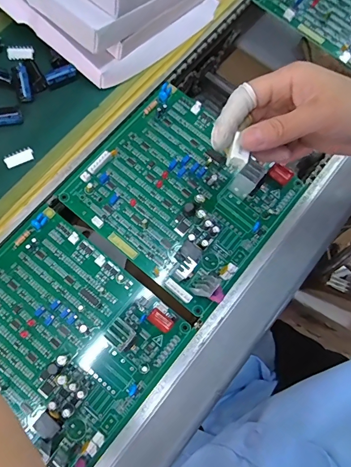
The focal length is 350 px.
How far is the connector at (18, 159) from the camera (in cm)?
33.5
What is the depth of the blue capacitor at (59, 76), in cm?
35.9
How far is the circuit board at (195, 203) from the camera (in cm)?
33.5
